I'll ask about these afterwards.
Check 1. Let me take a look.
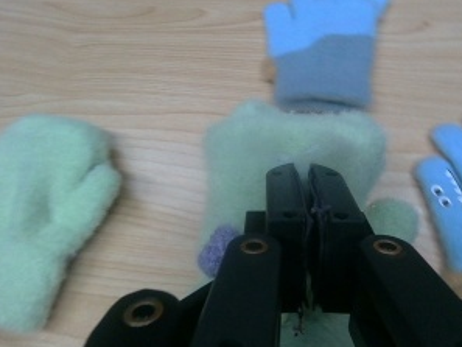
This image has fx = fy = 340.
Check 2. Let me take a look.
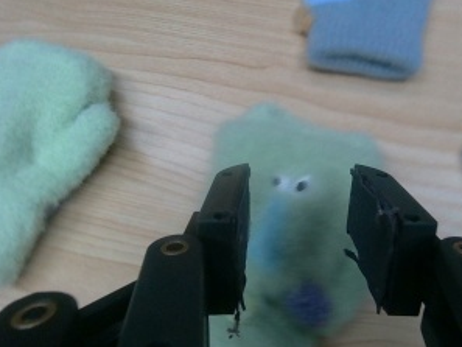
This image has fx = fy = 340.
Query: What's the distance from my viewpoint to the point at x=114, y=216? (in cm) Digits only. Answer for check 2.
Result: 15.9
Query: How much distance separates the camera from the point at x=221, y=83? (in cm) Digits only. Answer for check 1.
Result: 23.0
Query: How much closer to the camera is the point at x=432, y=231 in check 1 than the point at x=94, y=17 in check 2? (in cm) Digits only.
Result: 5.6
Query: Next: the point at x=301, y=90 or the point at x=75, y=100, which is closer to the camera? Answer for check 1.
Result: point at x=301, y=90
